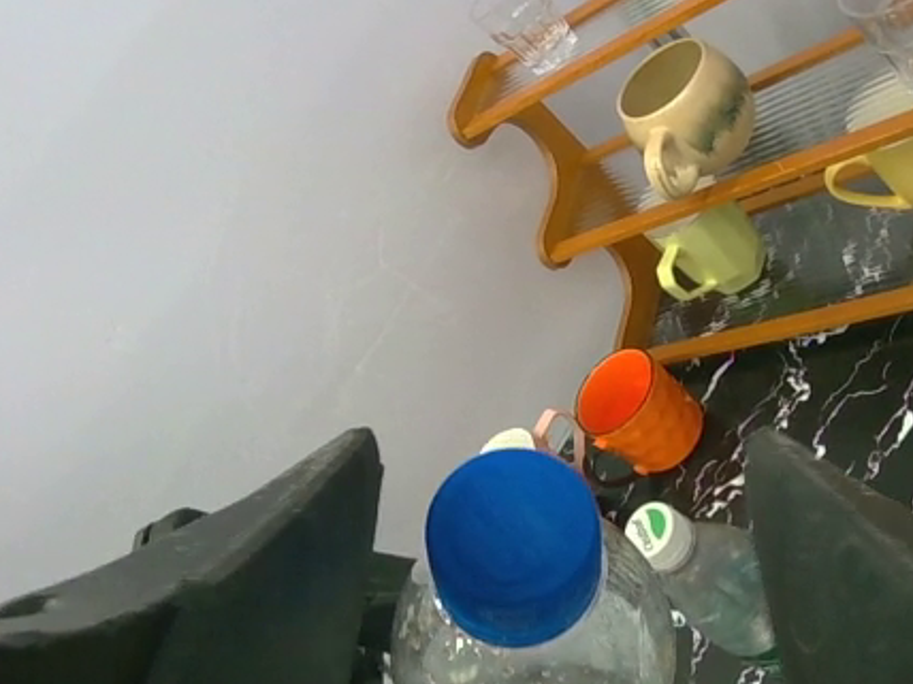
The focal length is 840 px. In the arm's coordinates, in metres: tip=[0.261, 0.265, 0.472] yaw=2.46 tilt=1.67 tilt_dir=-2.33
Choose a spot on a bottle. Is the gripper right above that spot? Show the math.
Bottle: at (530, 636)
Spot straight below the gripper: (555, 450)
Gap right in the image: about -0.012 m
Gap up in the image: about -0.028 m
Image right, in the arm's axes = (cos(yaw), sin(yaw)) = (cos(2.46), sin(2.46)) = (-0.777, 0.630)
Image up, in the arm's axes = (-sin(yaw), cos(yaw)) = (-0.630, -0.777)
Move = gap right * image right + gap up * image up = -0.012 * (-0.777, 0.630) + (-0.028) * (-0.630, -0.777) = (0.027, 0.014) m
Target = tip + move = (0.261, 0.265) + (0.027, 0.014) = (0.288, 0.279) m
Distance to move = sqrt(0.027^2 + 0.014^2) = 0.030 m
Lined up (within 0.02 m)? 0.030 >= 0.02, so no
